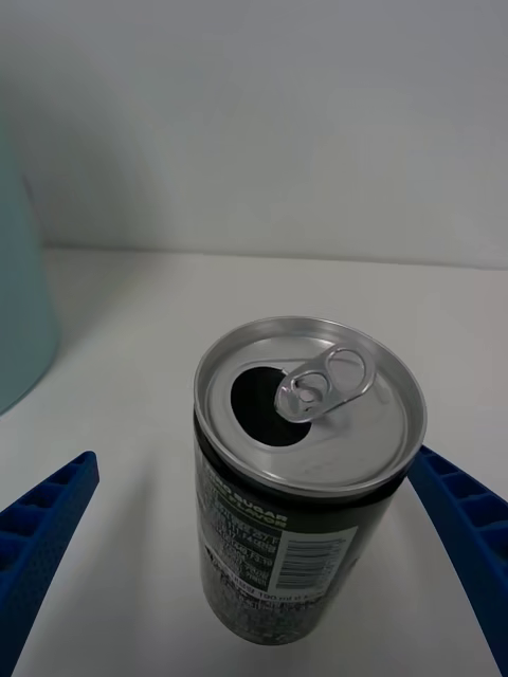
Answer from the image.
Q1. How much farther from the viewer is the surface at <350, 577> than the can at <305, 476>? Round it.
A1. about 0.08 m

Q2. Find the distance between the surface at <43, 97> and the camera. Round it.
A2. about 0.27 m

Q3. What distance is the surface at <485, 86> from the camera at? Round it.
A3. about 0.27 m

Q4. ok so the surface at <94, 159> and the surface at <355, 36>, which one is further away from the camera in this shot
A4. the surface at <94, 159>

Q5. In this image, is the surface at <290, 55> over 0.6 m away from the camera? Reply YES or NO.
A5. NO

